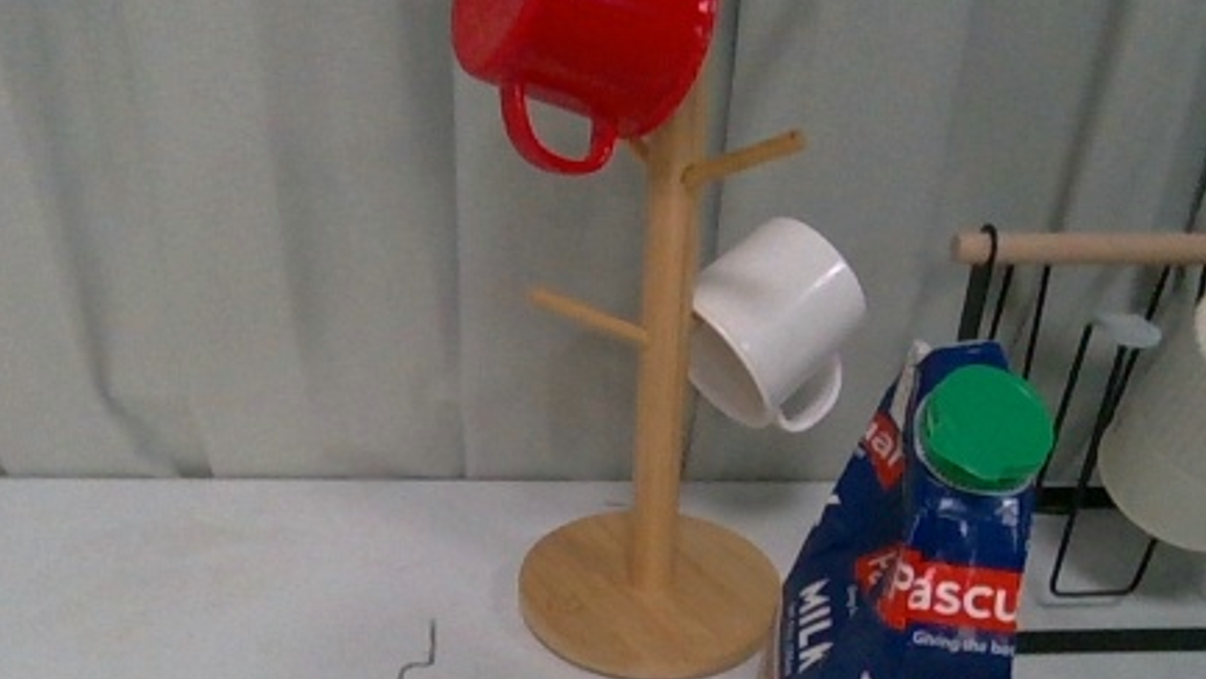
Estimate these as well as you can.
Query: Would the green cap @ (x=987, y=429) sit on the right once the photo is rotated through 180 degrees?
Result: no
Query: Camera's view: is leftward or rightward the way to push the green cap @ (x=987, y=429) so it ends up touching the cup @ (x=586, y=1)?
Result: leftward
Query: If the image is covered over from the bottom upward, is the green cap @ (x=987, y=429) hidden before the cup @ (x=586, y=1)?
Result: yes
